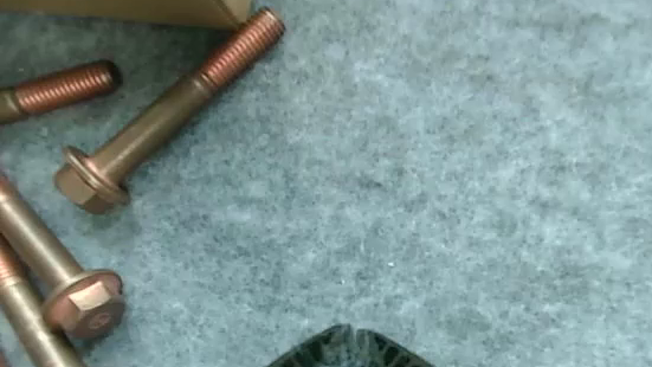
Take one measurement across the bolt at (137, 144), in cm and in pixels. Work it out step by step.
Physical size ≈ 6.0 cm
Edge pixels: (66, 196), (251, 64)
Apparent size = √((251 - 66)² + (196 - 64)²) = 227 px
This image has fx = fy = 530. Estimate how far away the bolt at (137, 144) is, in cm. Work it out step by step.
Distance = focal length · physical size / apparent size = 530 · 6.0 / 227 = 14.0 cm
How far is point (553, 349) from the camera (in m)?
0.133
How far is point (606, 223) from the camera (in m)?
0.136
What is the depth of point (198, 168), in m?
0.151
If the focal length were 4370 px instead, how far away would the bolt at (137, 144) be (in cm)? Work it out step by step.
Distance = focal length · physical size / apparent size = 4370 · 6.0 / 227 = 115.5 cm
